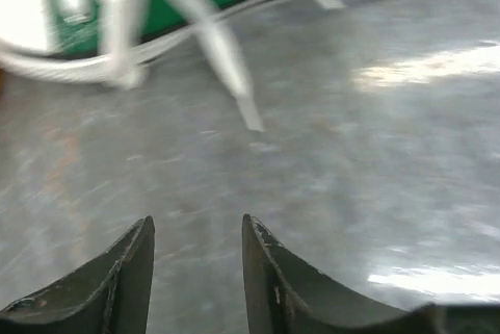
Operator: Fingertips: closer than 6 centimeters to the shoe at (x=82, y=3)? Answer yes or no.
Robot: No
